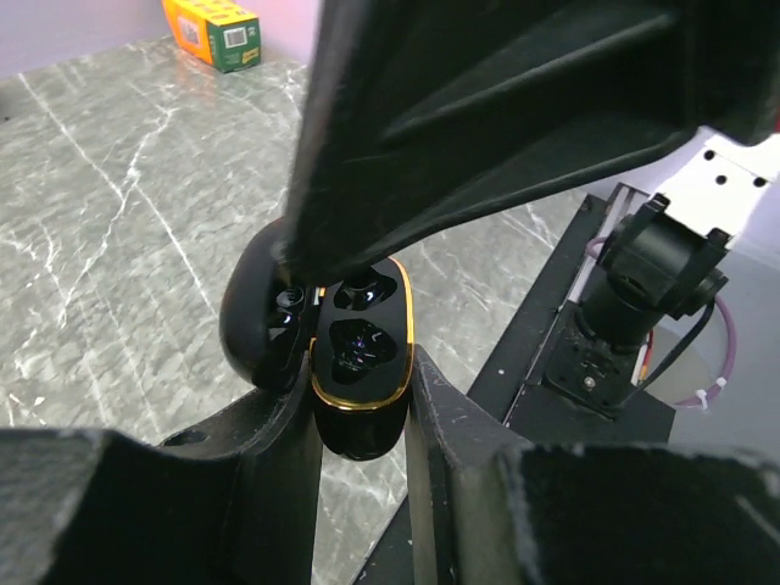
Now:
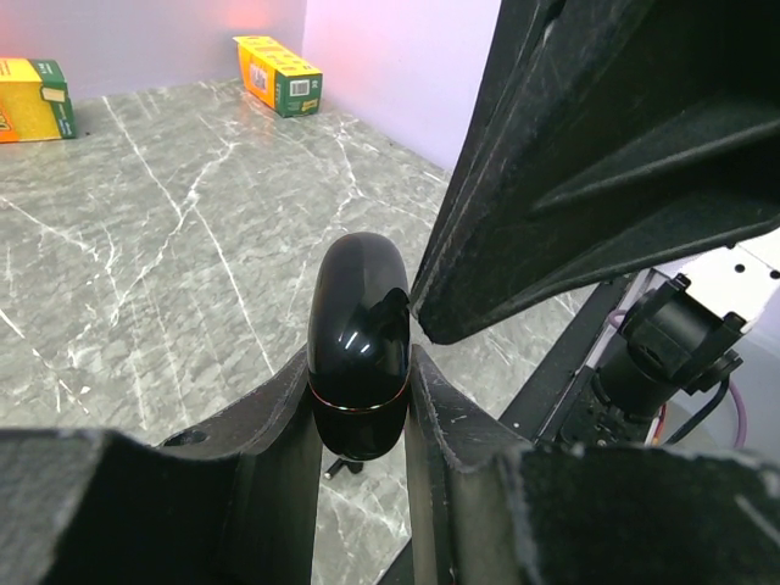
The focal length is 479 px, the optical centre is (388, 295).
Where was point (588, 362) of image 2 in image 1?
[570, 297]
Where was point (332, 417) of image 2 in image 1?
on the gripper
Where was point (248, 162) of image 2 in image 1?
[189, 128]
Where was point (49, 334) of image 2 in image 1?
out of view
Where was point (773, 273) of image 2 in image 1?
[757, 181]
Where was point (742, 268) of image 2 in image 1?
[724, 179]
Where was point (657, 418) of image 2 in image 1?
[645, 345]
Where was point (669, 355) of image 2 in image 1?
[653, 282]
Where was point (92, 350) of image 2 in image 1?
[41, 357]
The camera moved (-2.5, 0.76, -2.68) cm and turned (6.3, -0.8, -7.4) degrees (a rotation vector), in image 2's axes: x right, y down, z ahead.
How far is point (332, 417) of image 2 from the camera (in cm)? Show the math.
Match in image 1: it moves with the camera, so can't triangulate
Estimated depth ≈ 10.4 cm
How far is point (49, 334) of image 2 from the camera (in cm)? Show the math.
Match in image 1: out of view, so can't triangulate
Estimated depth ≈ 39.2 cm
